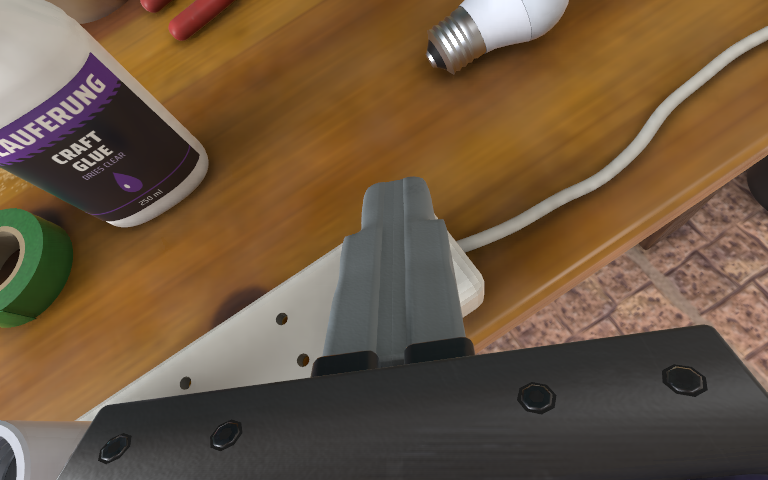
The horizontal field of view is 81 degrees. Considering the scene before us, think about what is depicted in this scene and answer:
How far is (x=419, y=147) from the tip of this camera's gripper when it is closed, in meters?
0.09

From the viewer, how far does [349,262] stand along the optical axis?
0.365 feet

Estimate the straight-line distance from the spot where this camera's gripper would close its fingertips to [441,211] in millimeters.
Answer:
68

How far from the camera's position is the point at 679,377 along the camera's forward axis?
0.183ft

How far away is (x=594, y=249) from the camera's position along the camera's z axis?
19.7 centimetres

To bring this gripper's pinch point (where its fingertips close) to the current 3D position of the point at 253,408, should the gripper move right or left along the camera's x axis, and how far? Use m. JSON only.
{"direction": "left", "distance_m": 0.026}

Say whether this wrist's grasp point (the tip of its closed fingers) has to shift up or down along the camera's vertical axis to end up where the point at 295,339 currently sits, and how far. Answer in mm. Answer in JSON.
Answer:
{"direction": "down", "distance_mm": 47}

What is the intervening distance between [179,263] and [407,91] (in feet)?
0.50

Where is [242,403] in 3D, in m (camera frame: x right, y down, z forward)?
(-0.021, 0.025, 0.069)

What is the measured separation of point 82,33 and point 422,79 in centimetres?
15.6

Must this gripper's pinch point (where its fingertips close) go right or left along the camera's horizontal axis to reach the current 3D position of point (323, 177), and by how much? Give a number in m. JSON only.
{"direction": "left", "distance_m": 0.038}

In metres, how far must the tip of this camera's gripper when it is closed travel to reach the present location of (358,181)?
0.09

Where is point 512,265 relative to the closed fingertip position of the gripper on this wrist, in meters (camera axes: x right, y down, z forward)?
(0.051, 0.019, 0.048)

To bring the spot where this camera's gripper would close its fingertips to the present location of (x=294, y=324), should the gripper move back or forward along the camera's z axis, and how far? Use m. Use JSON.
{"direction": "forward", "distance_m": 0.024}

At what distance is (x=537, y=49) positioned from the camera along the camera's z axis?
0.789 feet

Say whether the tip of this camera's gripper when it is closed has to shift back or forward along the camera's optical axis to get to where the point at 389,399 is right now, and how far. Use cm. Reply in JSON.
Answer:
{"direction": "back", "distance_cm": 9.0}

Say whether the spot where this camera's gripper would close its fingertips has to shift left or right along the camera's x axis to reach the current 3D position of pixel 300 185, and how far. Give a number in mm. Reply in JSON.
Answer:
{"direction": "left", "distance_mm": 50}

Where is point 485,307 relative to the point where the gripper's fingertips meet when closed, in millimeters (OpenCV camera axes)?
(38, 37, 44)

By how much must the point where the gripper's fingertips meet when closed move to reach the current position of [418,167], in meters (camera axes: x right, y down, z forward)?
(0.011, -0.029, 0.076)

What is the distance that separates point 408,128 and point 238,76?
11.6 centimetres
